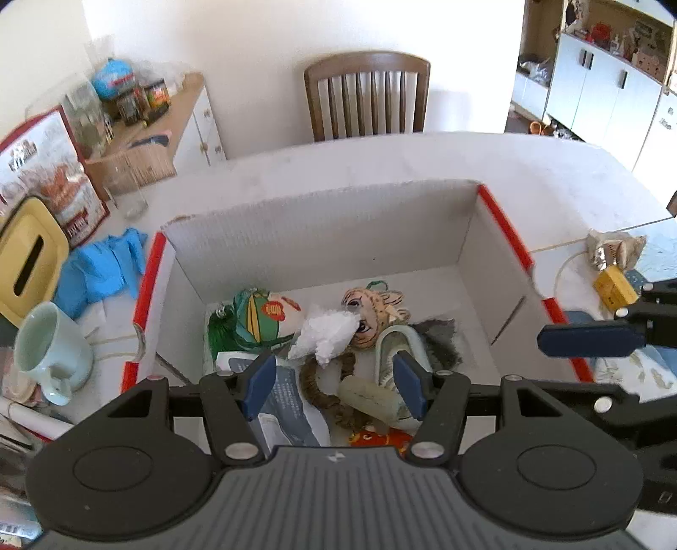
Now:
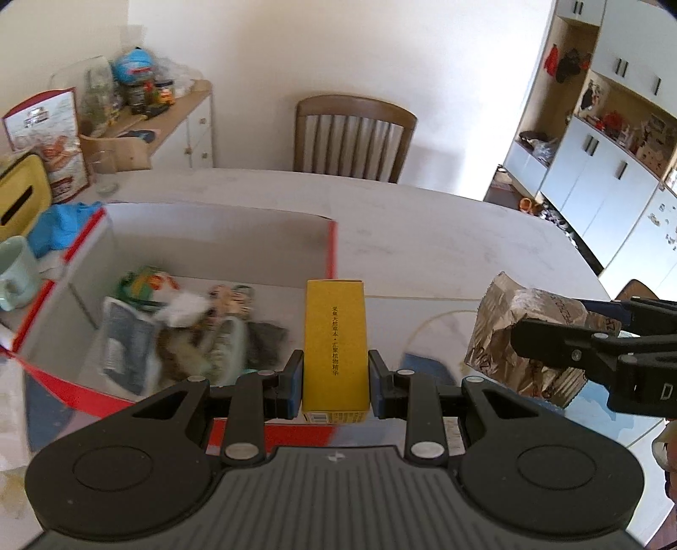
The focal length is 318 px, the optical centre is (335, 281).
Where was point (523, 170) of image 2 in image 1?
[523, 95]
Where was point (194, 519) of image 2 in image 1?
on the gripper
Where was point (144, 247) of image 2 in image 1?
[232, 267]
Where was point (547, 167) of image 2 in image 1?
[547, 88]
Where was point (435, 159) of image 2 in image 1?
[448, 100]
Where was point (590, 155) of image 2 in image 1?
[588, 68]
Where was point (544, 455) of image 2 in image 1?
on the gripper
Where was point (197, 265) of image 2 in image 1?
[310, 272]
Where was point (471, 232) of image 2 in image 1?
[547, 169]
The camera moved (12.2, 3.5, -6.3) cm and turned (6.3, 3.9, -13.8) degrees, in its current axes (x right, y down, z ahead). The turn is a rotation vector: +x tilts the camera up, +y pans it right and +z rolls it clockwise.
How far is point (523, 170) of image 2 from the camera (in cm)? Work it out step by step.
In image 1: (523, 95)
Lens distortion: too large to triangulate
Depth: about 249.0 cm
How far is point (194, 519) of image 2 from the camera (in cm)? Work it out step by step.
In image 1: it moves with the camera, so can't triangulate
Depth: about 3.8 cm
